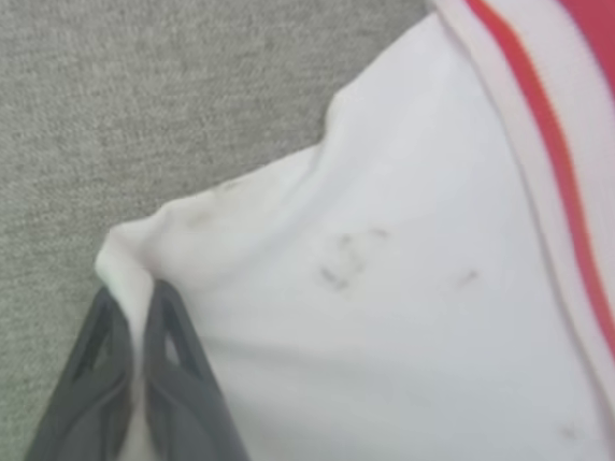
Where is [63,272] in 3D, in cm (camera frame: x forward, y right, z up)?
(9.2, -4.5, -0.8)

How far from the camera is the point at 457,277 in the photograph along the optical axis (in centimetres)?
10.7

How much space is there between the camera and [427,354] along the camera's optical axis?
0.102 metres

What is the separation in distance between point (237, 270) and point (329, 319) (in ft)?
0.062

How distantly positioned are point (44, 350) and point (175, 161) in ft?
0.146

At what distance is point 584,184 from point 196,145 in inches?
2.85

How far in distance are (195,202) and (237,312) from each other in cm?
2.2

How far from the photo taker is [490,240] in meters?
0.110

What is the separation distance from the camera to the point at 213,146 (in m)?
0.104

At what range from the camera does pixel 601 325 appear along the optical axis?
4.32 inches

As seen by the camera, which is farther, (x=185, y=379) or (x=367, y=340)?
(x=367, y=340)

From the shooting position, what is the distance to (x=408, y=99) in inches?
4.46

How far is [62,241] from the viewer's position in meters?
0.093

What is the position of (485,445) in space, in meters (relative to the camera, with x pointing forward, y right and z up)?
(0.102, 0.031, -0.038)

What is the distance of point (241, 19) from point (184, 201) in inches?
1.59

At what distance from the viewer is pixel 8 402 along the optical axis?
8.6cm

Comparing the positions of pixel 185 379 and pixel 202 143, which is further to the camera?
pixel 202 143

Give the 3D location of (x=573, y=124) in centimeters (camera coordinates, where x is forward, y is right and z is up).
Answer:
(11.5, 4.8, 2.0)

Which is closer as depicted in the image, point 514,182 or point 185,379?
point 185,379

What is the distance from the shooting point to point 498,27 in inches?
4.63

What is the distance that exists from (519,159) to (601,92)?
0.77 inches
